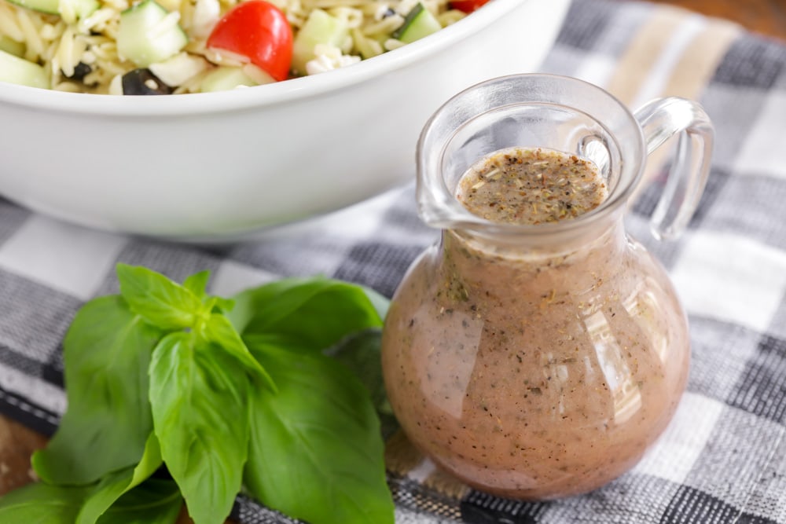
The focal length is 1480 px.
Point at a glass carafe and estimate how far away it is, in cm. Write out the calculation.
Position in the image: (542, 298)
Edge pixels: (508, 496), (580, 81)
Size in the image = sqrt((580 - 508)^2 + (496 - 81)^2) = 421 px
Actual size ≈ 10.6 cm
Distance from the camera = focal length * actual size / size in the image = 1480 * 10.6 / 421 = 37.3 cm
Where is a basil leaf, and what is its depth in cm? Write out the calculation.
Position in the image: (101, 394)
Edge pixels: (81, 482), (122, 300)
Size in the image = sqrt((122 - 81)^2 + (482 - 300)^2) = 187 px
Actual size ≈ 5.2 cm
Distance from the camera = focal length * actual size / size in the image = 1480 * 5.2 / 187 = 41.2 cm
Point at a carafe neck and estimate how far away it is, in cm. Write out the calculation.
Position in the image: (534, 259)
Edge pixels: (442, 267), (625, 251)
Size in the image = sqrt((625 - 442)^2 + (267 - 251)^2) = 184 px
Actual size ≈ 4.5 cm
Distance from the camera = focal length * actual size / size in the image = 1480 * 4.5 / 184 = 36.2 cm
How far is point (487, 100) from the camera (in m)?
0.38
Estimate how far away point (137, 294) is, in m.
0.40
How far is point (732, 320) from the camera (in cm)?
44.6
